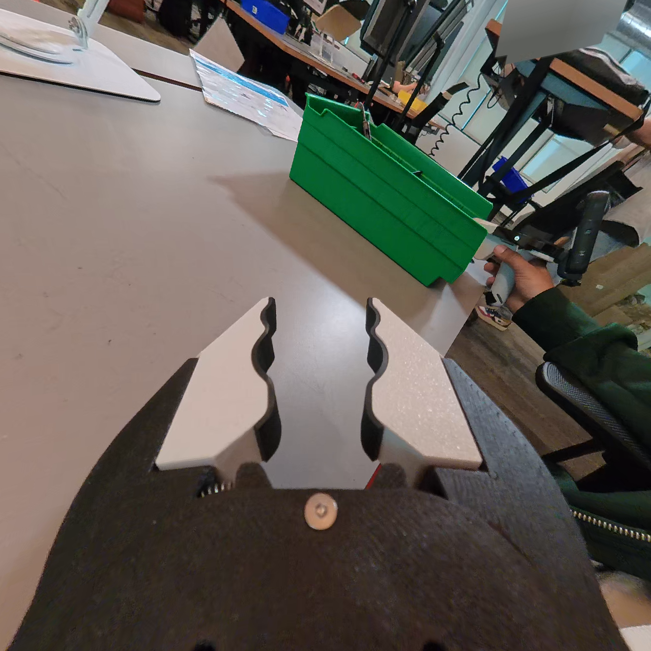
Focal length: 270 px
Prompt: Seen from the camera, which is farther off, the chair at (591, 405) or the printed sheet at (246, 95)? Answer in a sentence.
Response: Ranking the chair at (591, 405) and the printed sheet at (246, 95) by depth, the farther comes out as the printed sheet.

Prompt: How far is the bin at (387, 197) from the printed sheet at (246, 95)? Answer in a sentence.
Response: The actual distance between the bin at (387, 197) and the printed sheet at (246, 95) is close to 462 mm.

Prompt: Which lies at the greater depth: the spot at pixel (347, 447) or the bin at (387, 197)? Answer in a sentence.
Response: Of the spot at pixel (347, 447) and the bin at (387, 197), the more remote from the camera is the bin at (387, 197).

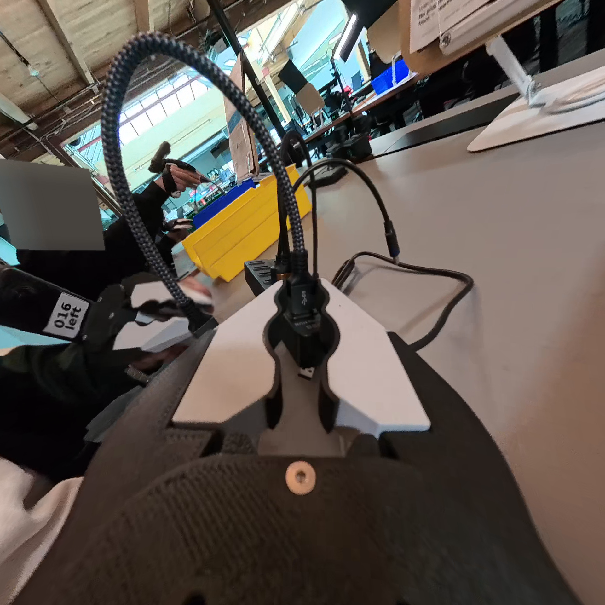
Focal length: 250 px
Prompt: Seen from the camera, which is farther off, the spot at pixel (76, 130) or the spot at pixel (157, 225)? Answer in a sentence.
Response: Ranking the spot at pixel (76, 130) and the spot at pixel (157, 225) by depth, the farther comes out as the spot at pixel (76, 130).

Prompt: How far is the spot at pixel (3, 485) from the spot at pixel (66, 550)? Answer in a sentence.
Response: The actual distance between the spot at pixel (3, 485) and the spot at pixel (66, 550) is close to 302 mm.

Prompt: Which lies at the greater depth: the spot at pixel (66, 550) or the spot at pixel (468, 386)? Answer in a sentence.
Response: Of the spot at pixel (66, 550) and the spot at pixel (468, 386), the more remote from the camera is the spot at pixel (468, 386).

